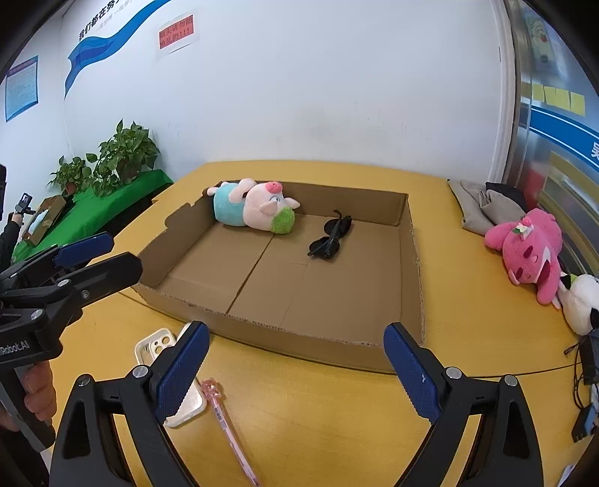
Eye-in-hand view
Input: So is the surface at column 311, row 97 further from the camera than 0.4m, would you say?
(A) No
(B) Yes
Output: (B)
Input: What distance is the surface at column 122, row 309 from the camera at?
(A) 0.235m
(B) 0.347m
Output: (B)
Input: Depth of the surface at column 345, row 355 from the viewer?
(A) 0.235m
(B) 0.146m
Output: (A)
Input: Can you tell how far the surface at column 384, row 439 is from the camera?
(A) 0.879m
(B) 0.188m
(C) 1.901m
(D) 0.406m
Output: (B)
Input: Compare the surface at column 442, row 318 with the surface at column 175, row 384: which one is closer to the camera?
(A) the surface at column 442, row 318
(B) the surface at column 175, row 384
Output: (B)
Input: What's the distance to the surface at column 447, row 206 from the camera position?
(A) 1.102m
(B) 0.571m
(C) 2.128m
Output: (B)
